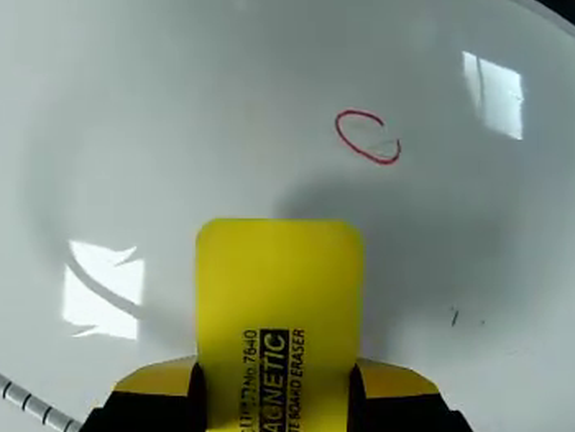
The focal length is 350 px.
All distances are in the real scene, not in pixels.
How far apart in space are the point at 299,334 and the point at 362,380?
22mm

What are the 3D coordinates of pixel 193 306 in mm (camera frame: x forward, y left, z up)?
(164, 47, -45)

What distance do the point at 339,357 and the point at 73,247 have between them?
14.9cm

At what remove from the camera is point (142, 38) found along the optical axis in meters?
0.165

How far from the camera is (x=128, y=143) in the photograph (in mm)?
164

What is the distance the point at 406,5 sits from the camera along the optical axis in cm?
17.4

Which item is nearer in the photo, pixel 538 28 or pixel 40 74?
pixel 40 74

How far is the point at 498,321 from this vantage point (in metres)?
0.174

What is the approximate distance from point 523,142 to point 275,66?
0.517 ft

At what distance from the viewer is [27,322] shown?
157 millimetres

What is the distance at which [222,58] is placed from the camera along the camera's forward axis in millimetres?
167

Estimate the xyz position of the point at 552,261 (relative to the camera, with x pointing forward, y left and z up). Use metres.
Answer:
(0.177, -0.175, -0.030)

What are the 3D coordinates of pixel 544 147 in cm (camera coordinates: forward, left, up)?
(17.8, -16.9, 4.5)

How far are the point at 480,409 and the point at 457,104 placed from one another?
19.1 centimetres

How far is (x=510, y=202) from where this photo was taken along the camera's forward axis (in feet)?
0.576

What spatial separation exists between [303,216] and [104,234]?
103mm

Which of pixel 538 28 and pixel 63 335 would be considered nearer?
pixel 63 335

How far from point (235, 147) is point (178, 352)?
10.9 centimetres

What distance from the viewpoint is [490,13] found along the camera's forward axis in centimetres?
17.8

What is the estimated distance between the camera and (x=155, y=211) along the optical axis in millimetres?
164

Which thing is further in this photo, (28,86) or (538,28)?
(538,28)
